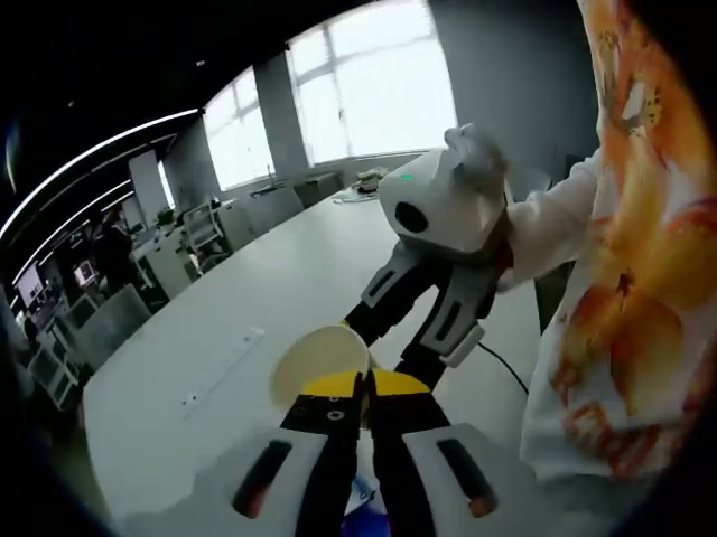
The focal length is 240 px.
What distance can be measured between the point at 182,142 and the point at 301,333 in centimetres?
587.9

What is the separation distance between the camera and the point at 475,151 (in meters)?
0.110

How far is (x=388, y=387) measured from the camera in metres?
0.094

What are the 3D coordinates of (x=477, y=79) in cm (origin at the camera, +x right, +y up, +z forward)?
(94.9, 156.7, 135.8)

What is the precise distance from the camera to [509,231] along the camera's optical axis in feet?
0.527

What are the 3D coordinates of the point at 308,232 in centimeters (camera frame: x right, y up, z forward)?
(-25.3, 15.2, 103.4)

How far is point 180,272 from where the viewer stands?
2.367 m

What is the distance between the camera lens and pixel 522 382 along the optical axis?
282mm

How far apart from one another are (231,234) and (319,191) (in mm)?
1638

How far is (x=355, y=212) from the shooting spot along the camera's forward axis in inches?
45.77

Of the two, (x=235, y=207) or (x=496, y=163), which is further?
(x=235, y=207)

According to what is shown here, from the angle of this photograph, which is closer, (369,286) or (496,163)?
(496,163)

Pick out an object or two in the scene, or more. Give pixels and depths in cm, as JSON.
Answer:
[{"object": "cup", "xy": [319, 360], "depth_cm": 14.0}]

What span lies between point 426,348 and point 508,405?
0.272m

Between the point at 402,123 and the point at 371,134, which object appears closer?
the point at 402,123

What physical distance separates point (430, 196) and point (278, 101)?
319.2cm

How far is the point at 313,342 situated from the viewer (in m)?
0.146

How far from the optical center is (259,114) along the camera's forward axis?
8.414 feet
